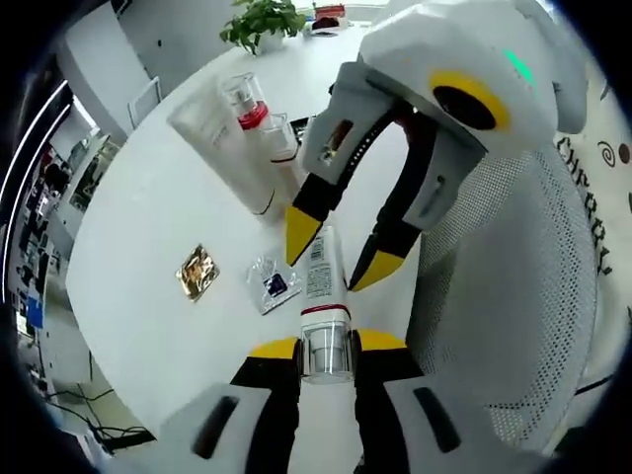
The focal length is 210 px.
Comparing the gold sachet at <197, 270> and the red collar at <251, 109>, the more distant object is the gold sachet.
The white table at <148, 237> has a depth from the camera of 0.295 m.
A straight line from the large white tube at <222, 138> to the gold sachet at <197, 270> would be 0.191 m long.
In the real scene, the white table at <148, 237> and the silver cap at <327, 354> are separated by 0.388 m, point to point.
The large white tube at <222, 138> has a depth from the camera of 0.142 m.
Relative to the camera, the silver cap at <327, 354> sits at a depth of 0.098 m.
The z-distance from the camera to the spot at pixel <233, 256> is 0.253 m.
